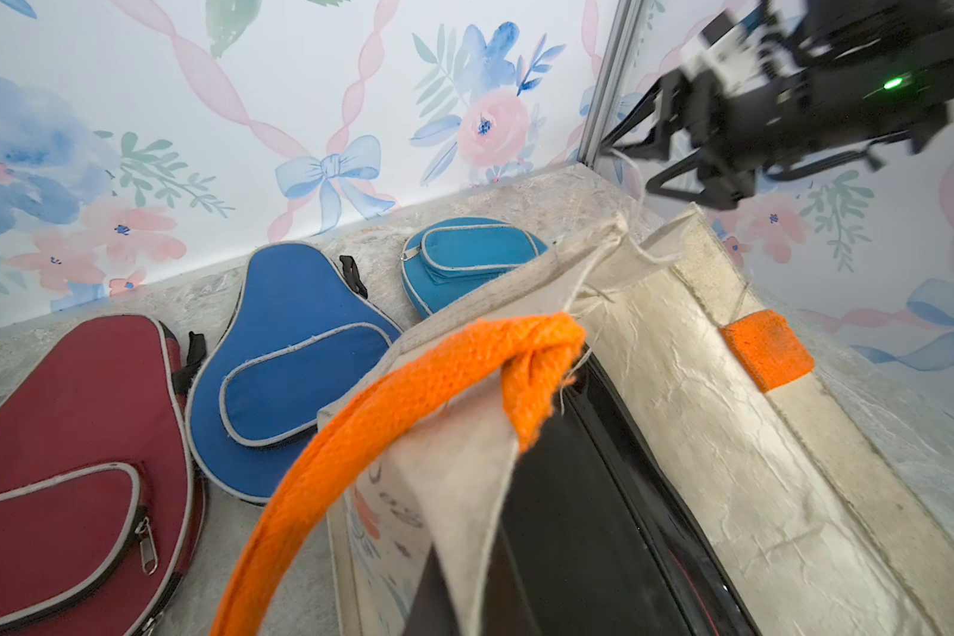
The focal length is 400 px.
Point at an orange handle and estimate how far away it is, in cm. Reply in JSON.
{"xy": [531, 346], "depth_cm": 9.2}
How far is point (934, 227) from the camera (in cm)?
44.9
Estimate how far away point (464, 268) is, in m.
0.47
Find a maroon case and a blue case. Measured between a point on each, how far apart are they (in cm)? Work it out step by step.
Maroon case: at (50, 538), depth: about 25.7 cm
Blue case: at (305, 339), depth: about 38.4 cm
Difference across the image: about 15.3 cm
Depth difference = 38.4 - 25.7 = 12.7 cm
Straight-line distance = sqrt(difference across the image^2 + depth difference^2) = sqrt(15.3^2 + 12.7^2) = 19.9 cm
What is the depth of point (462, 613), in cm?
6.1
